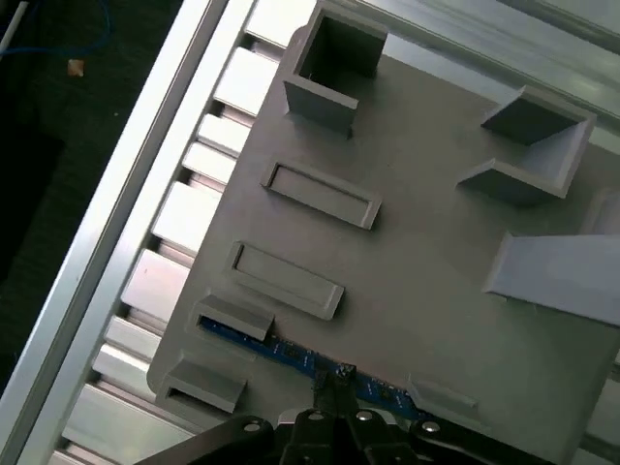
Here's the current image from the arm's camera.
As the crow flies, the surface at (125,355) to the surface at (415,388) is 6 inches.
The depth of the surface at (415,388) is 7 inches.
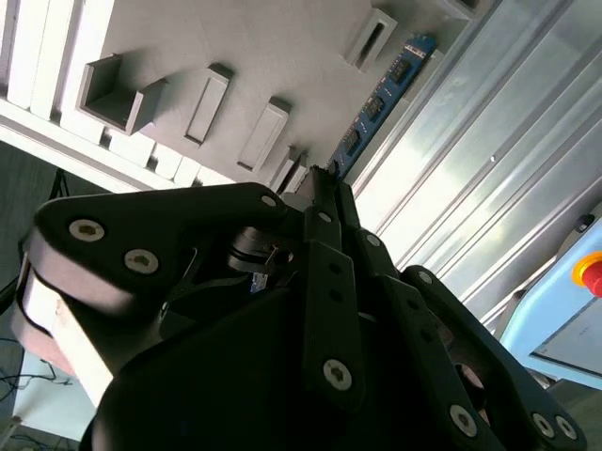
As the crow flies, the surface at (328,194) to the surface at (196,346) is 4 inches.
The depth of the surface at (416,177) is 12 inches.
